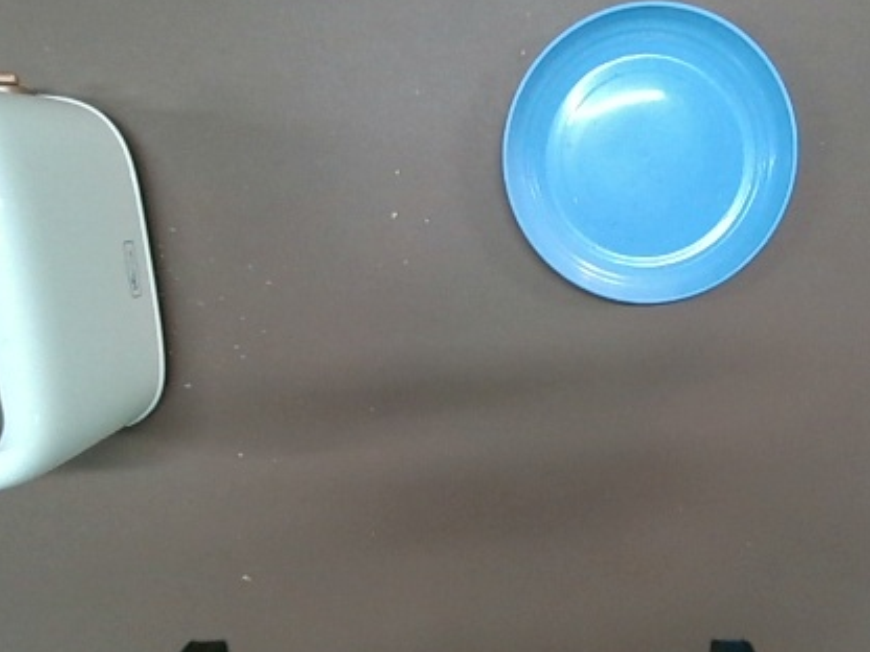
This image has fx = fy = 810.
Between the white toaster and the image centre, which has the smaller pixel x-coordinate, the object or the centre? The object.
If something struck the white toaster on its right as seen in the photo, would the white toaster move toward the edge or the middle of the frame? The edge.
